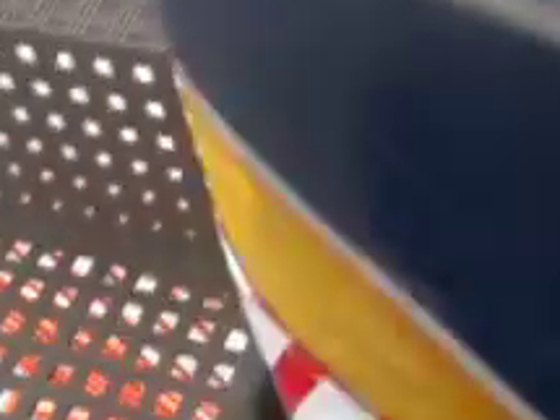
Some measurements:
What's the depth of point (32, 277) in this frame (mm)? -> about 271 mm
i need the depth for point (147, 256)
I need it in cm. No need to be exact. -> about 26 cm
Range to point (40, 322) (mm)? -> about 261 mm
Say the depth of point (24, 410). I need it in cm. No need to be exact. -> about 25 cm
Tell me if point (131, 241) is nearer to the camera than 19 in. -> yes
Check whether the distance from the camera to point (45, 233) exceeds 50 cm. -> no
